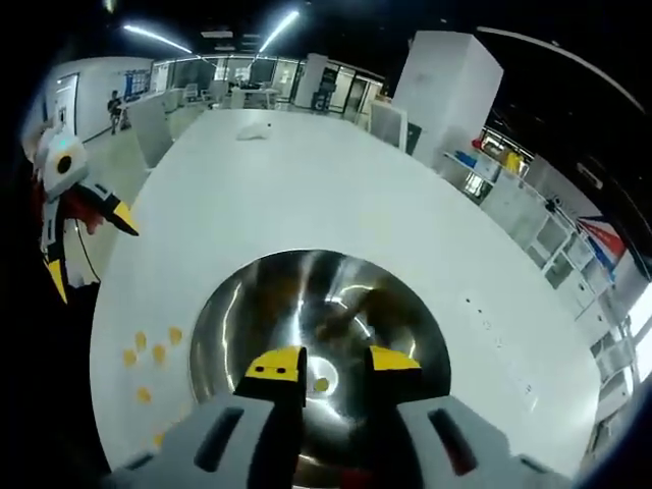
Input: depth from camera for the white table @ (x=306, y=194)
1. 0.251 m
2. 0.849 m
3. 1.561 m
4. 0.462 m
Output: 4
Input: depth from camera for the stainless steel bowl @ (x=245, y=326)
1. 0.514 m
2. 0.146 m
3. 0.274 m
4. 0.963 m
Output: 2
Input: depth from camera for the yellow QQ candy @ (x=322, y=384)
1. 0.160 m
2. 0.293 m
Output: 1
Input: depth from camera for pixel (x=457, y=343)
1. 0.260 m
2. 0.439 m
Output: 1
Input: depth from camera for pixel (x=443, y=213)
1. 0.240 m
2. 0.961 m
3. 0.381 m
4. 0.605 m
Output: 4
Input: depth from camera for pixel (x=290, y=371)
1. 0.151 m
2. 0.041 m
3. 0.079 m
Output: 3
